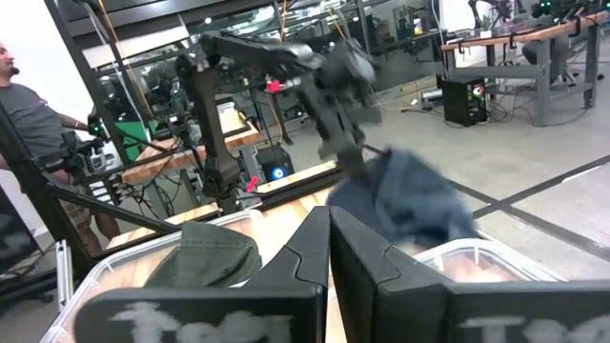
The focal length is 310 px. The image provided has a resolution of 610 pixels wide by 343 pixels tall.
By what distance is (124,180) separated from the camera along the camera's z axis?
5.533 ft

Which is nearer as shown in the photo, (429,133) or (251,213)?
(251,213)

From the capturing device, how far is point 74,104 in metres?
2.909

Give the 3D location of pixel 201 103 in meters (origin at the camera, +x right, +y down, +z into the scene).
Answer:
(-0.215, -0.142, 0.656)

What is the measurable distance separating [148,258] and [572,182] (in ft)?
8.370

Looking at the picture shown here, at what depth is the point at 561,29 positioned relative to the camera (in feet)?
9.048

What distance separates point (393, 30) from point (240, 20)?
240.6 centimetres

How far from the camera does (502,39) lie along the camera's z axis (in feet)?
9.748

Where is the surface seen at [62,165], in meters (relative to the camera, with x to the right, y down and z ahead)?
(-1.319, -0.029, 1.687)

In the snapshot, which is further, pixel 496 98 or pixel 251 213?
pixel 496 98

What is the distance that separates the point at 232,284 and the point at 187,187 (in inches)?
98.01

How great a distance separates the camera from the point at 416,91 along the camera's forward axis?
207.92 inches

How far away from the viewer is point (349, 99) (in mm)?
491

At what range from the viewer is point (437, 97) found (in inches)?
174.62

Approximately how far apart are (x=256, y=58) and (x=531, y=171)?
8.142ft

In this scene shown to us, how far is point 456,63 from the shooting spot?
3.724m

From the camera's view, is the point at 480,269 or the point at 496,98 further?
the point at 496,98
